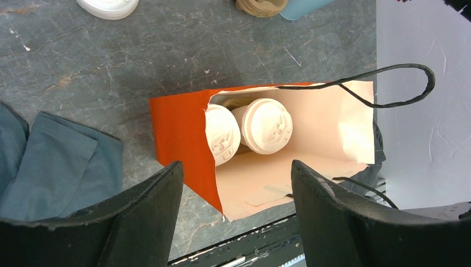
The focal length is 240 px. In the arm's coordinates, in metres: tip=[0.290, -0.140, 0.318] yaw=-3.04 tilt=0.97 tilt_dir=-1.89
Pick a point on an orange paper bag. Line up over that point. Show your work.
Orange paper bag: at (178, 128)
Where the gripper would land: (145, 141)
Error right in the image: about 0.012 m
Error up in the image: about 0.022 m
Image right, in the arm's axes = (cos(yaw), sin(yaw)) = (cos(-3.04), sin(-3.04)) = (-0.995, -0.101)
Image up, in the arm's axes = (-sin(yaw), cos(yaw)) = (0.101, -0.995)
Move = error right * image right + error up * image up = 0.012 * (-0.995, -0.101) + 0.022 * (0.101, -0.995) = (-0.010, -0.023) m
New position = tip + move = (0.290, -0.140) + (-0.010, -0.023) = (0.280, -0.163) m
Length of the move = sqrt((-0.010)^2 + (-0.023)^2) = 0.025 m
Lined up before moving (within 0.02 m)? 0.025 >= 0.02, so no
